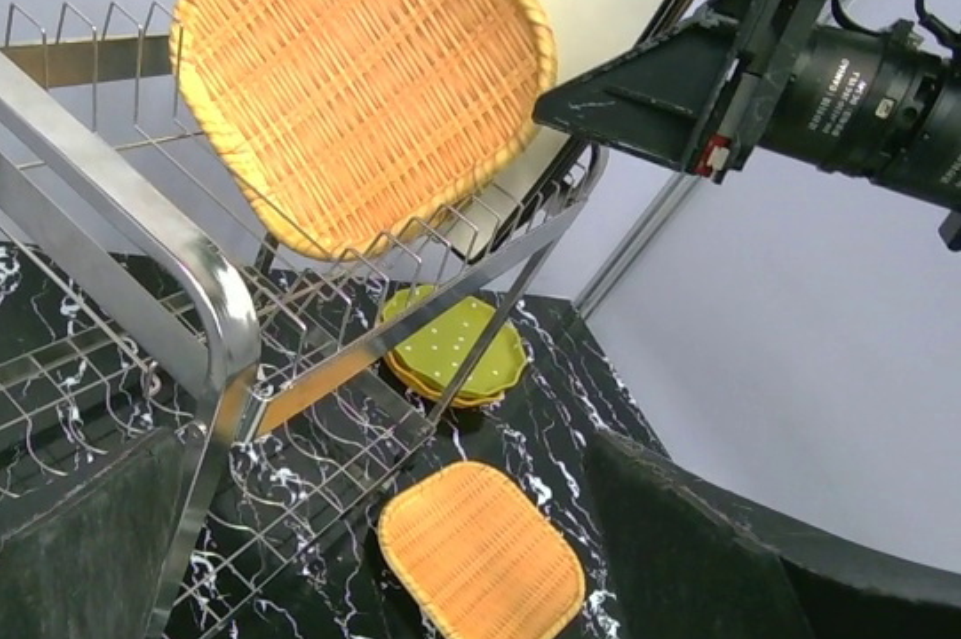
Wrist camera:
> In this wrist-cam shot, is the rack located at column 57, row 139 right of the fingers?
No
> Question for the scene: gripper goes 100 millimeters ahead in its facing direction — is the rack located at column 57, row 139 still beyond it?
Yes
